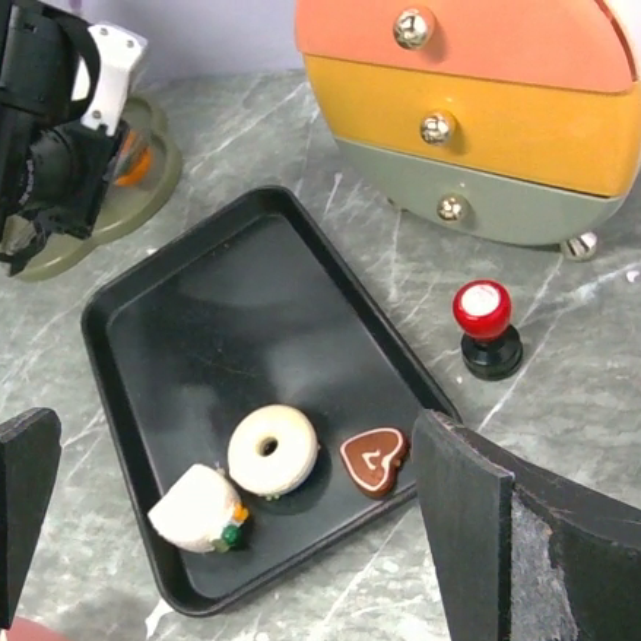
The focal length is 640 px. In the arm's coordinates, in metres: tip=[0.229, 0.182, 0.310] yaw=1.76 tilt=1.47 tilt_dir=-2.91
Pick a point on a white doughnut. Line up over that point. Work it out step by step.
White doughnut: pixel (275, 446)
Spot straight below the gripper: (443, 638)
Error right in the image: about -0.101 m
Error up in the image: about 0.137 m
Image right, in the arm's axes = (cos(yaw), sin(yaw)) = (cos(1.76), sin(1.76)) = (-0.188, 0.982)
Image up, in the arm's axes = (-sin(yaw), cos(yaw)) = (-0.982, -0.188)
Move = error right * image right + error up * image up = -0.101 * (-0.188, 0.982) + 0.137 * (-0.982, -0.188) = (-0.116, -0.125) m
Target = tip + move = (0.229, 0.182) + (-0.116, -0.125) = (0.113, 0.057) m
Distance to move = sqrt((-0.116)^2 + (-0.125)^2) = 0.171 m
Lined up before the move (within 0.02 m)? 0.171 >= 0.02, so no
